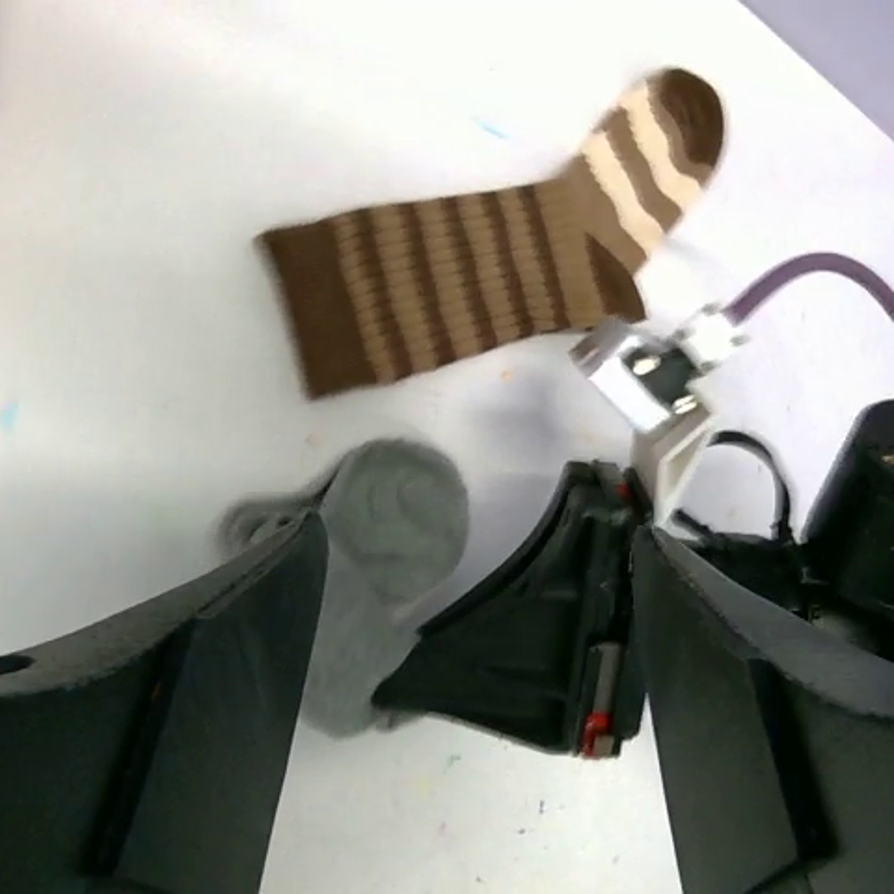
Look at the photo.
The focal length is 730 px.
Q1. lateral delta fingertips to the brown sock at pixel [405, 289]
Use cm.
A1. 4.1 cm left or so.

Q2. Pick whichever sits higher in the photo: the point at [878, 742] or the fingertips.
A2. In the photo, the fingertips appear higher than the point at [878, 742].

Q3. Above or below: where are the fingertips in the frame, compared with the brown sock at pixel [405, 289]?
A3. In the frame, the fingertips are below the brown sock at pixel [405, 289].

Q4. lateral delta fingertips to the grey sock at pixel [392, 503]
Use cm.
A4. 4.4 cm left or so.

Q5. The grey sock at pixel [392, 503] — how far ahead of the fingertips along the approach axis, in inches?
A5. The grey sock at pixel [392, 503] is 3.8 in ahead.

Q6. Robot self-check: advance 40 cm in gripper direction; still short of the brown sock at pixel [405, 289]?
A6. nope

